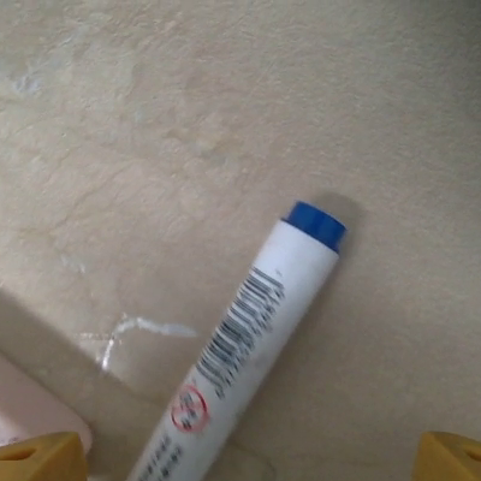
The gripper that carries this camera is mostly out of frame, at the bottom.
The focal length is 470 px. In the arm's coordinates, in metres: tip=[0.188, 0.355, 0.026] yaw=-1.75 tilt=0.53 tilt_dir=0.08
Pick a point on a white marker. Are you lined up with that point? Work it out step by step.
White marker: pixel (226, 372)
Where the gripper would land: (261, 453)
Gap right in the picture ≈ -0.005 m
Gap up in the picture ≈ 0.018 m
Picture right, in the arm's axes = (cos(yaw), sin(yaw)) = (cos(-1.75), sin(-1.75)) = (-0.178, -0.984)
Picture up, in the arm's axes = (-sin(yaw), cos(yaw)) = (0.984, -0.178)
Move = gap right * picture right + gap up * picture up = -0.005 * (-0.178, -0.984) + 0.018 * (0.984, -0.178) = (0.019, 0.002) m
Goal = tip + move = (0.188, 0.355) + (0.019, 0.002) = (0.207, 0.357) m
Distance to move = sqrt(0.019^2 + 0.002^2) = 0.019 m
Lined up (within 0.02 m)? 0.019 < 0.02, so yes
